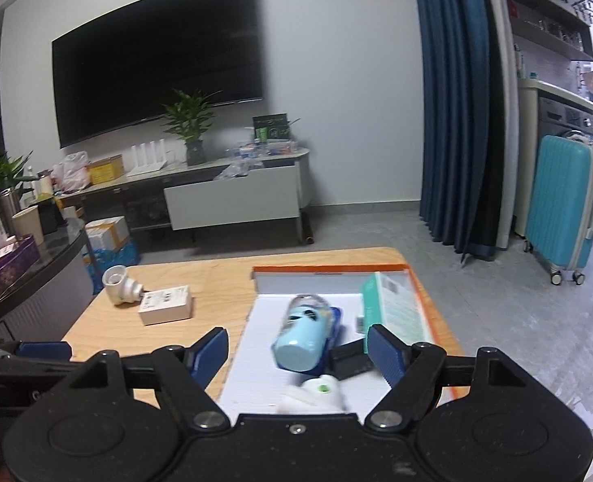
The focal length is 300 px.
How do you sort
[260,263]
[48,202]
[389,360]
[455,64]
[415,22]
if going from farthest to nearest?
1. [415,22]
2. [455,64]
3. [48,202]
4. [260,263]
5. [389,360]

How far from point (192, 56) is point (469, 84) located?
4.201 feet

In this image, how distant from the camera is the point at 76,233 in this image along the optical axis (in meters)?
0.64

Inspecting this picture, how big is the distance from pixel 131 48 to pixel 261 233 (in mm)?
1279

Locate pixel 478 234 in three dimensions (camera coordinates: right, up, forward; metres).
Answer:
(0.755, 0.038, 1.096)

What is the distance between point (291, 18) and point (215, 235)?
4.079 ft

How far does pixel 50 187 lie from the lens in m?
1.29

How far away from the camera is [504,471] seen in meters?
0.03

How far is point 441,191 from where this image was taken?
1.25 m

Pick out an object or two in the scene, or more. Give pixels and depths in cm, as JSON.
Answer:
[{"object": "orange-rimmed tray", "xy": [328, 267], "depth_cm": 39.7}, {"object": "pale blue bottle", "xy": [302, 336], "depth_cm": 24.2}, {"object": "teal box", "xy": [395, 309], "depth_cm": 27.9}]

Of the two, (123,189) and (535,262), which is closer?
(535,262)

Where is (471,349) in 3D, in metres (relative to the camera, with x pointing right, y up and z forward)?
(0.498, -0.302, 0.717)

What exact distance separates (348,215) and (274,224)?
427 millimetres

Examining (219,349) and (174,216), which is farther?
(174,216)

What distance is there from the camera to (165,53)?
4.071 ft

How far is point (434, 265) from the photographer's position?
1.15 m

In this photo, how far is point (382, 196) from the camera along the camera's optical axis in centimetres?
168.8

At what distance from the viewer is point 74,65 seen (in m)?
1.18
